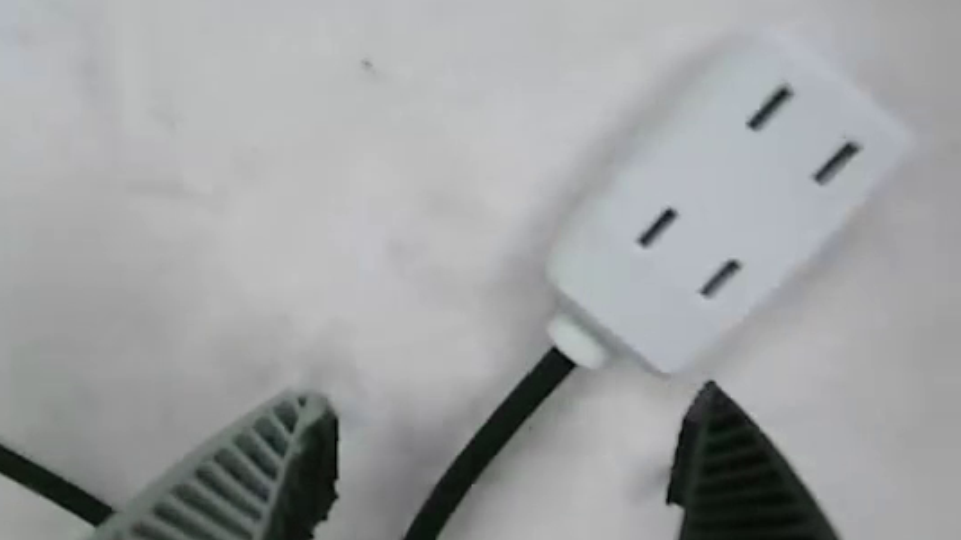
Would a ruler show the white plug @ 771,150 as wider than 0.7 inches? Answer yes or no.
yes

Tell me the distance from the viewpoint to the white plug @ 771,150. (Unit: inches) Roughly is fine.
5 inches

